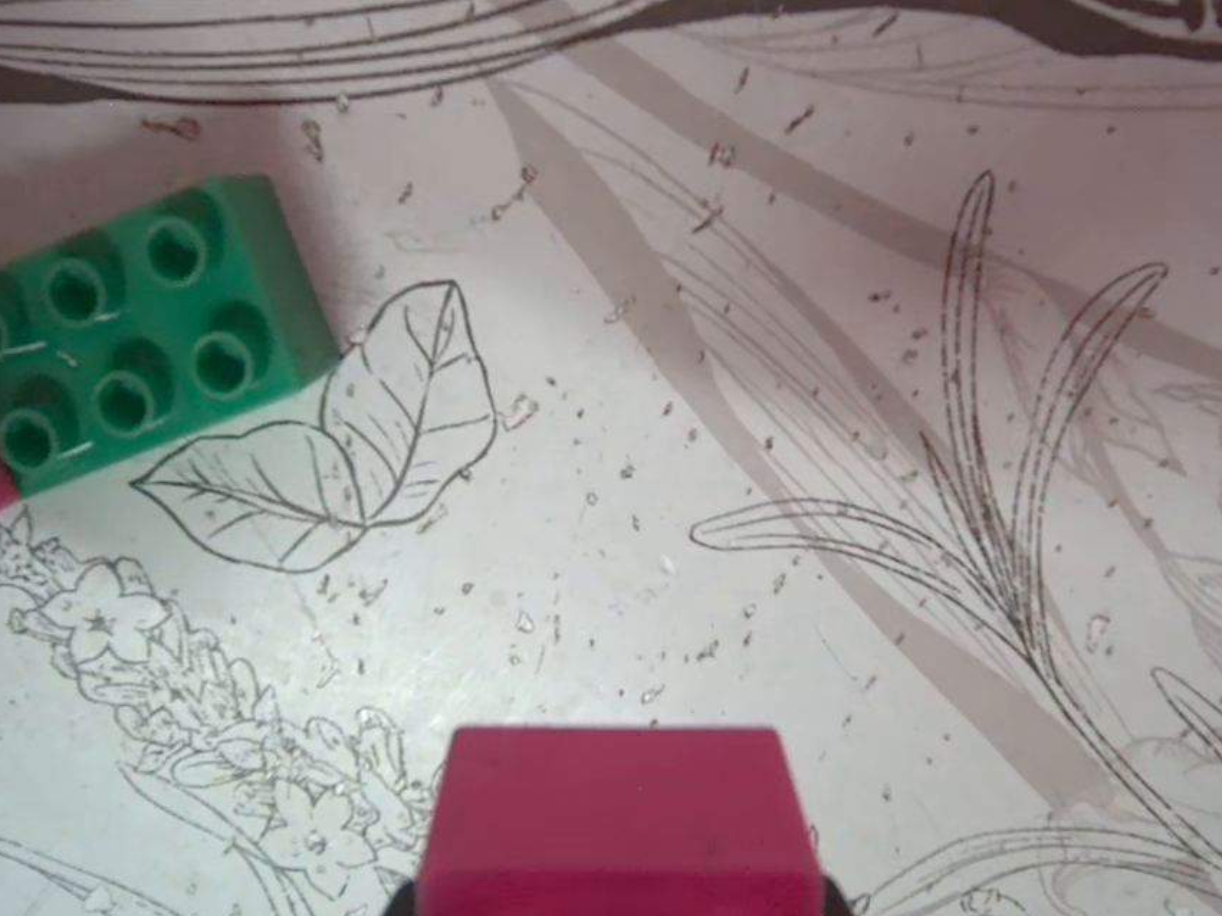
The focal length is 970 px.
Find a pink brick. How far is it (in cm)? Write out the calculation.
Location: (623, 885)
Edge pixels: (416, 899), (821, 899)
Apparent size = 821 − 416 = 405 px
Real size ≈ 3.0 cm
Distance from the camera = focal length × real size ÷ apparent size = 970 × 3.0 ÷ 405 = 7.2 cm
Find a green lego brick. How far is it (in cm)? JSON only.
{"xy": [153, 327], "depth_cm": 14.3}
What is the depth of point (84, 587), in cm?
17.4
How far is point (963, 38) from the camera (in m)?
0.148
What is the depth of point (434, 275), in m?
0.159
